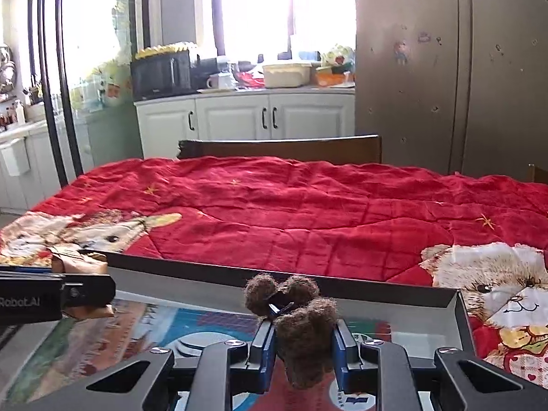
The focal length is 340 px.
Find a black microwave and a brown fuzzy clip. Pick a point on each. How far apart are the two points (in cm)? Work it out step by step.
Black microwave: pixel (159, 76), depth: about 173.3 cm
Brown fuzzy clip: pixel (308, 323), depth: about 12.9 cm
Gap across the image: about 133.7 cm
Depth gap = 173.3 - 12.9 = 160.4 cm
Straight-line distance = sqrt(gap across the image^2 + depth gap^2) = sqrt(133.7^2 + 160.4^2) = 208.8 cm
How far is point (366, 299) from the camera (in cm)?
22.7
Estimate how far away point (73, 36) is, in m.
1.34
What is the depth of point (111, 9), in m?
1.54
